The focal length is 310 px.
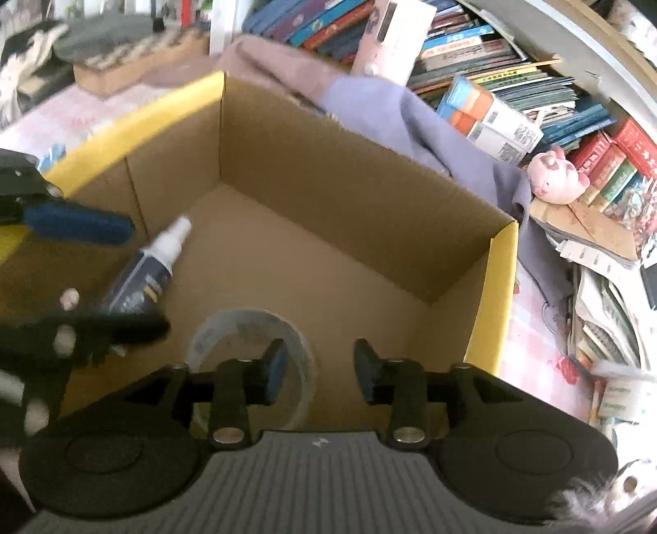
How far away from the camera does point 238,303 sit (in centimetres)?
22.8

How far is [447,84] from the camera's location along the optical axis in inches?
14.61

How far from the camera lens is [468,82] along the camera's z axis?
0.326 m

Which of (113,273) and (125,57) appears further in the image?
(125,57)

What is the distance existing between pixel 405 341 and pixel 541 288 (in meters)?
0.224

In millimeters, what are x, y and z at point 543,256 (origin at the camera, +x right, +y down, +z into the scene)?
(296, -23, 325)

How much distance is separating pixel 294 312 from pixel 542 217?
343mm

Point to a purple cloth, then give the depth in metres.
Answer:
(411,119), 0.356 metres

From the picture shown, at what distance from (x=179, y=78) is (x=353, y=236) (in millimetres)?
401

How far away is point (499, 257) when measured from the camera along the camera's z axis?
0.520 feet

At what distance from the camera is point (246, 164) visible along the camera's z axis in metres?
0.252

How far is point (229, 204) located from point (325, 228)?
0.095 meters

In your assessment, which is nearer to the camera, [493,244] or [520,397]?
[520,397]

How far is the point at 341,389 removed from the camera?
0.207 meters

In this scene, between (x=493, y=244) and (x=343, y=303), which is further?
(x=343, y=303)

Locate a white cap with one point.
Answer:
[166,244]

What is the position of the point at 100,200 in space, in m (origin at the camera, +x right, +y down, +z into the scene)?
(-0.142, -0.048, 0.159)

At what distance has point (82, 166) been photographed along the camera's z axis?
131 millimetres

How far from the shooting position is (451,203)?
7.11 inches

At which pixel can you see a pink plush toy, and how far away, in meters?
[554,177], 0.302 meters
